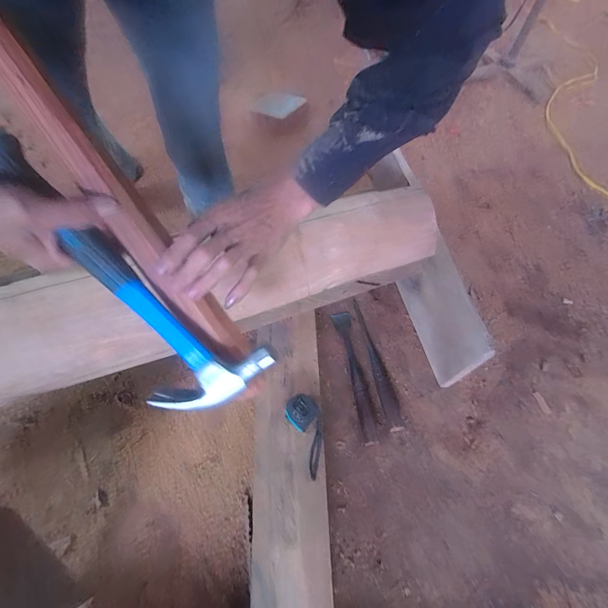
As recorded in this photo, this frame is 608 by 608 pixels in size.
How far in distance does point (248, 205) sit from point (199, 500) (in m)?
0.681

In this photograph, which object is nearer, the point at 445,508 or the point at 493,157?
the point at 445,508

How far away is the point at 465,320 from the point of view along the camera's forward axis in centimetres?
58.9

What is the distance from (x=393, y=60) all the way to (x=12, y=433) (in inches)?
42.59

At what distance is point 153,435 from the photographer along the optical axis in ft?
2.446

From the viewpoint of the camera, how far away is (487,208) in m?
1.058

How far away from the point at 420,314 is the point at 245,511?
628mm

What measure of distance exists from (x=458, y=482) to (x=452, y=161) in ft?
3.644

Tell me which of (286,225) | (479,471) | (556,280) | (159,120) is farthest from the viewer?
(556,280)

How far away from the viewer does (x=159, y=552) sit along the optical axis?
65.2 cm

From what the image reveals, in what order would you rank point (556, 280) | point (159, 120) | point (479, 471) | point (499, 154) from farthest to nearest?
point (499, 154)
point (556, 280)
point (479, 471)
point (159, 120)

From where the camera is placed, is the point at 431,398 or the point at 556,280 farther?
the point at 556,280

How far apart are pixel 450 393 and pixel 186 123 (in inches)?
32.86

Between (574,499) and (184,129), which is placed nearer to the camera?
(184,129)

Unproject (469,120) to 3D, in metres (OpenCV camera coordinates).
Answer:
(0.688, -0.763, 1.260)

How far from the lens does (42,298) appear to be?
1.696ft

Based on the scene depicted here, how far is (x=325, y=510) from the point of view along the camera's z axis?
1.886ft

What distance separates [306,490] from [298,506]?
29mm

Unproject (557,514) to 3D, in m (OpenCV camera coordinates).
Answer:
(0.557, 0.462, 0.665)

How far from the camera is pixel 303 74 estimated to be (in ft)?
6.628

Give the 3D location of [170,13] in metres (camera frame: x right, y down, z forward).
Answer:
(-0.191, -0.415, 0.433)

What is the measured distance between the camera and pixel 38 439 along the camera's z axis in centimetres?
74.5

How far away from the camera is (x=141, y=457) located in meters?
0.725
